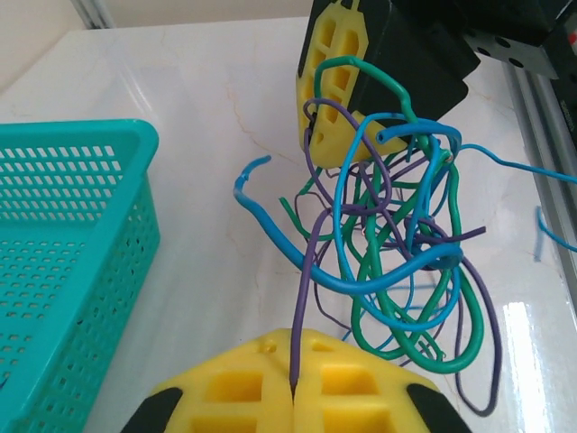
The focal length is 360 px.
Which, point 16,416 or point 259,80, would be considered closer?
point 16,416

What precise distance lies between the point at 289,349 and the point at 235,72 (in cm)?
46.6

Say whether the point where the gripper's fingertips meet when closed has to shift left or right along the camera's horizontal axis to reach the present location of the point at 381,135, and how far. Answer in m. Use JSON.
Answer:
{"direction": "right", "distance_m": 0.032}

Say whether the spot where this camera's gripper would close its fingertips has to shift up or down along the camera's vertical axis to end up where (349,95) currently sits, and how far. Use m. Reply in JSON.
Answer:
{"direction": "up", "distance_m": 0.080}

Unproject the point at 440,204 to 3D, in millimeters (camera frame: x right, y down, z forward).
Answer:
(127, -10, 297)

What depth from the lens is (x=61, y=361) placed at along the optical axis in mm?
189

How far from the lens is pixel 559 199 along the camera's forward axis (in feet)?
0.971

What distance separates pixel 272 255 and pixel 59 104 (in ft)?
1.361

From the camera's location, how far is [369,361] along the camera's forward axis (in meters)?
0.073

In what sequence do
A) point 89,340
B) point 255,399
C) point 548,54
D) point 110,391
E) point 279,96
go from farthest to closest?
1. point 279,96
2. point 110,391
3. point 89,340
4. point 548,54
5. point 255,399

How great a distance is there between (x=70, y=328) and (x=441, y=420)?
17.4cm

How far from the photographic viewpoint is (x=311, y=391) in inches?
2.44

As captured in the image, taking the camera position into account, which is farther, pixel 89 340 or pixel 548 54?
pixel 89 340

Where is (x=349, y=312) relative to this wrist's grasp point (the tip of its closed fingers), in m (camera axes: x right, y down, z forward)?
(0.043, 0.036, 0.168)

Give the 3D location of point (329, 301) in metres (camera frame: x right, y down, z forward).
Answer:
(0.031, 0.065, 0.268)

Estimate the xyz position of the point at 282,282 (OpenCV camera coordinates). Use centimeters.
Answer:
(-0.5, 5.3, 28.3)

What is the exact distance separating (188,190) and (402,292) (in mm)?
224

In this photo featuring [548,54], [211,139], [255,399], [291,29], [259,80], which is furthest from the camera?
[291,29]

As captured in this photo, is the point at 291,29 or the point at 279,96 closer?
the point at 279,96

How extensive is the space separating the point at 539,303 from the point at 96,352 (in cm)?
30.2

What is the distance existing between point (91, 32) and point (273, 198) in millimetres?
547

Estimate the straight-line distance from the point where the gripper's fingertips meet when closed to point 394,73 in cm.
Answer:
9.9

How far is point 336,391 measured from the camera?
72 millimetres

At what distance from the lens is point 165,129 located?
0.425 meters

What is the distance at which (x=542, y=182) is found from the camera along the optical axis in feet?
1.008

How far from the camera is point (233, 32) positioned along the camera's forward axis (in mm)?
552

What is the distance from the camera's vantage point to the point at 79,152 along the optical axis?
0.283 metres
